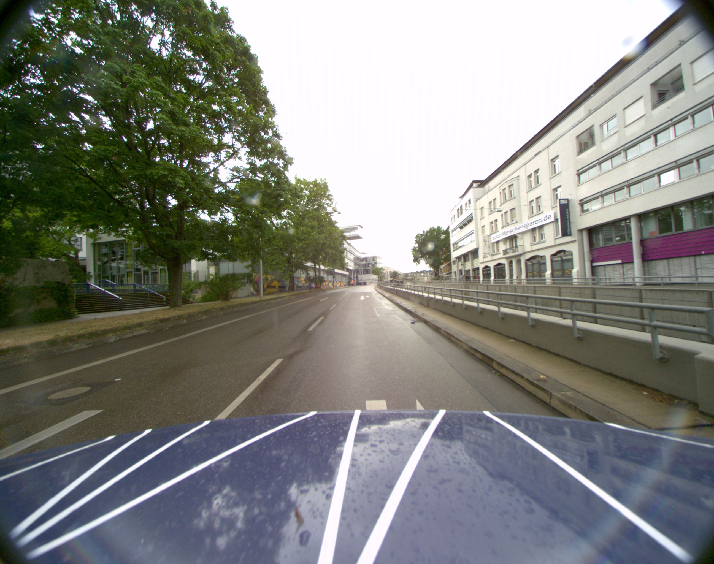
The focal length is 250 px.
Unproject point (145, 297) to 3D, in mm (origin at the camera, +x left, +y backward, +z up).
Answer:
(19639, -23106, -1186)

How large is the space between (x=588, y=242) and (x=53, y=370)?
3606cm

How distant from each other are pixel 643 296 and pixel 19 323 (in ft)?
94.0

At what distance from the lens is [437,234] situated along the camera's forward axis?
78911 millimetres

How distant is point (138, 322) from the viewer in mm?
10370

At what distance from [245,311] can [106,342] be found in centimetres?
825

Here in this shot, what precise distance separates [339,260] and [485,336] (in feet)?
135

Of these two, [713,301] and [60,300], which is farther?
[60,300]

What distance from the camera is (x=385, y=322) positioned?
991cm

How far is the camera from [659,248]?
1956 cm

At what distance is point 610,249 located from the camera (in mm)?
23331

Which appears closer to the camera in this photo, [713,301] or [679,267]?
[713,301]

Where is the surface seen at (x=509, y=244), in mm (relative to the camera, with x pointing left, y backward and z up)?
(-22459, -37213, 5956)

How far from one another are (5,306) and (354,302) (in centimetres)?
1811

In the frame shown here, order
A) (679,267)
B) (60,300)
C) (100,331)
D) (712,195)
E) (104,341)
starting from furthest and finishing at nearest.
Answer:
(679,267), (712,195), (60,300), (100,331), (104,341)

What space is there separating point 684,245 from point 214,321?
3105 cm

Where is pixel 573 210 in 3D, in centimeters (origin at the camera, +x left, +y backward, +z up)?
(-2238, -2603, 766)

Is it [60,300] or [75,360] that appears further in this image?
[60,300]

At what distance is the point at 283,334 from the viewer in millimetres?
8327

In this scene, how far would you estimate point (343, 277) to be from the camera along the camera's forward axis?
7832cm

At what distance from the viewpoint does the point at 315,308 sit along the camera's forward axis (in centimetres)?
1583

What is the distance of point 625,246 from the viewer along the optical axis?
22.0 meters

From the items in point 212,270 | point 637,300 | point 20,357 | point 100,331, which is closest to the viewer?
point 20,357
